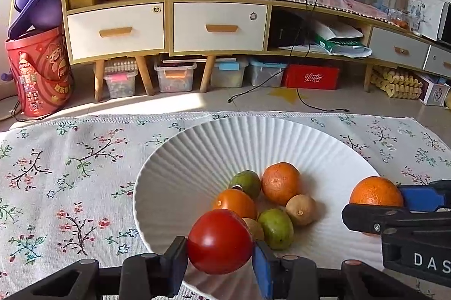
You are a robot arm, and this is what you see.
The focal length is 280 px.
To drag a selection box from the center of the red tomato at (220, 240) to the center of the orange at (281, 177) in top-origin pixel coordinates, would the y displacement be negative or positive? negative
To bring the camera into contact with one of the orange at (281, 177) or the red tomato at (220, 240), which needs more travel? the orange
